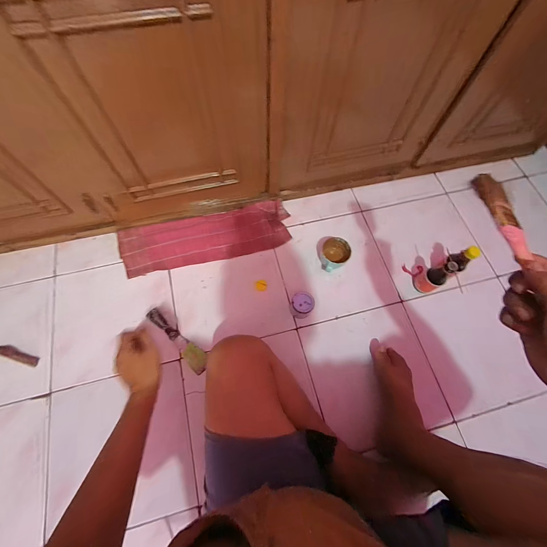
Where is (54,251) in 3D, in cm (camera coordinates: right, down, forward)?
(-63.2, -6.3, 78.4)

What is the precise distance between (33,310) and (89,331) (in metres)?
0.172

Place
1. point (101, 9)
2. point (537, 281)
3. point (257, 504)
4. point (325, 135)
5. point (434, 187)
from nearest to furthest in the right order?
1. point (537, 281)
2. point (257, 504)
3. point (101, 9)
4. point (325, 135)
5. point (434, 187)

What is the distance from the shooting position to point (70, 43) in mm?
400

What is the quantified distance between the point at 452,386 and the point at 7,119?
1.100 m

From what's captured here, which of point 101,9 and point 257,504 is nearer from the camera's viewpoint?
point 257,504

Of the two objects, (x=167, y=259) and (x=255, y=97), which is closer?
(x=255, y=97)

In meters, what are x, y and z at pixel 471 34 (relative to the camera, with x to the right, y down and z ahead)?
(0.403, -0.487, 0.553)

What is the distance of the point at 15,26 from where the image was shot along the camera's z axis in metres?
0.365

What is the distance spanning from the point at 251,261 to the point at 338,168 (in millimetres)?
383

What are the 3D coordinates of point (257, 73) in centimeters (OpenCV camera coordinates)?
(-2.9, -37.2, 50.5)

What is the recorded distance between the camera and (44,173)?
0.609 meters

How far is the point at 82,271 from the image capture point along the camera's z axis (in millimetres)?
764

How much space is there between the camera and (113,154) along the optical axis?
0.586m

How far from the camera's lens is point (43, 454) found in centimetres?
61.3

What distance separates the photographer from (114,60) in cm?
43.8

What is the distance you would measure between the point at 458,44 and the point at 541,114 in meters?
0.620

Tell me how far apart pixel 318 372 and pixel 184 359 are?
1.108 feet

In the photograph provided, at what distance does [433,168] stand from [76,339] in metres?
1.187

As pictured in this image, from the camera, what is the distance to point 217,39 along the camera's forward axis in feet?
1.454

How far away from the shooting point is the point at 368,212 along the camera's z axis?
864 mm

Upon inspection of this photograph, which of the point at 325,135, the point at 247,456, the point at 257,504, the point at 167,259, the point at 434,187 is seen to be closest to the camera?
the point at 257,504

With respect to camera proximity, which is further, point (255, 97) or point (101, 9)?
point (255, 97)
